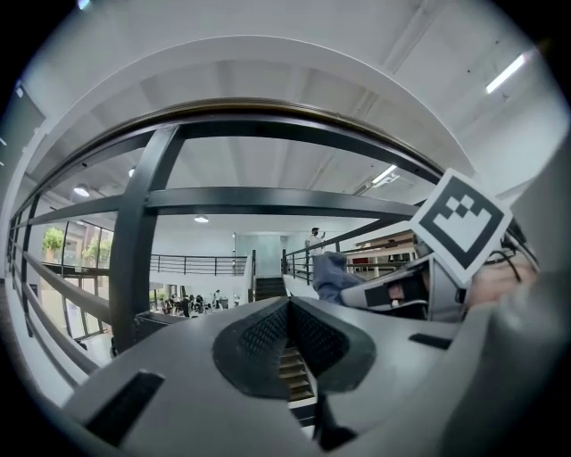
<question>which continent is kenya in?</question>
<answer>kenya is in africa.</answer>
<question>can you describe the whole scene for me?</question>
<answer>it's a round fisheye view from a gripper, with its pale body and dark textured fingers at the bottom and a black and white square marker on the right. behind it, dark metal railings run across a bright, white-walled indoor space with stairs in the middle. there are windows with greenery outside on the left, and a person standing in the background.</answer>
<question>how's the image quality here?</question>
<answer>it's brightly lit but a bit soft, with strong fisheye distortion and black corners.</answer>
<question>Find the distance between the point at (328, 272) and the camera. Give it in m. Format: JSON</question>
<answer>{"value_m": 0.21}</answer>
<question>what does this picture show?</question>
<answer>a fisheye view from a gripper looking past dark metal railings into a bright, open indoor space with stairs.</answer>
